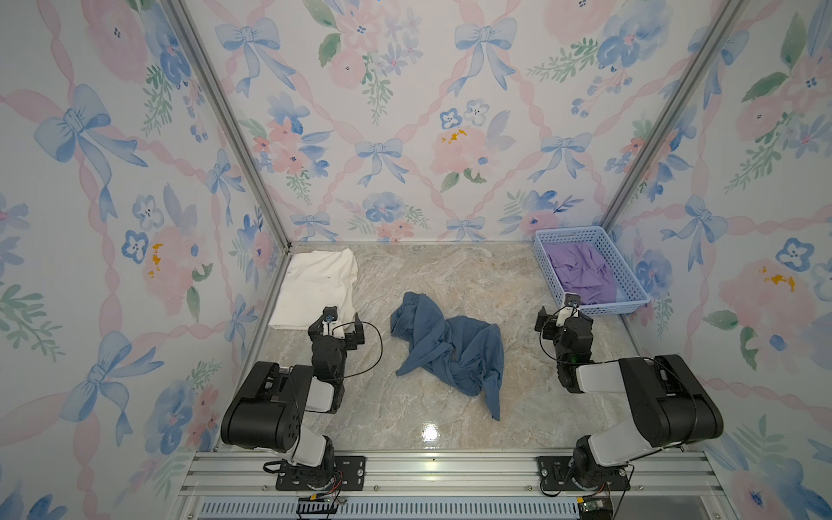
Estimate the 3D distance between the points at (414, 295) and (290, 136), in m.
0.606
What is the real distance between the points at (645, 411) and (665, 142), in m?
0.811
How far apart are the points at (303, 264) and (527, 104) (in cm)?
87.2
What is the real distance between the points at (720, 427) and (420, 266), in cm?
86.6
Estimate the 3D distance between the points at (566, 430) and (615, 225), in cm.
74.0
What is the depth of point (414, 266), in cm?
116.8
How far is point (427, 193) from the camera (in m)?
1.096
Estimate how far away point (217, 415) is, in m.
0.876
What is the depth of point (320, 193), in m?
1.099
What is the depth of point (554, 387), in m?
0.888
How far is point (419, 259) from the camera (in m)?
1.192
